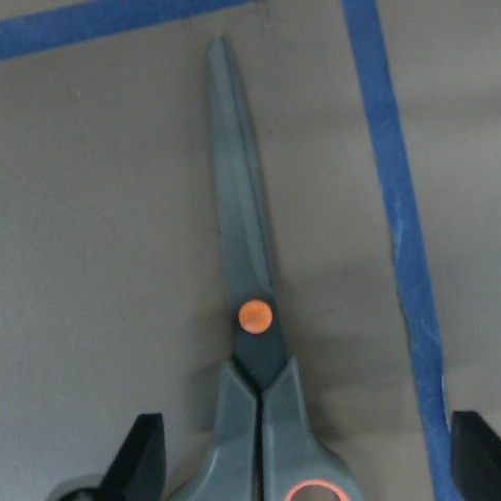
Input: Range to the scissors @ (265, 456)? Reply in plain English.
Output: The depth is 15.4 centimetres.
Input: Which side would I find the scissors @ (265, 456) on relative to my fingers, left or right? Reply in plain English.
Output: My answer: left.
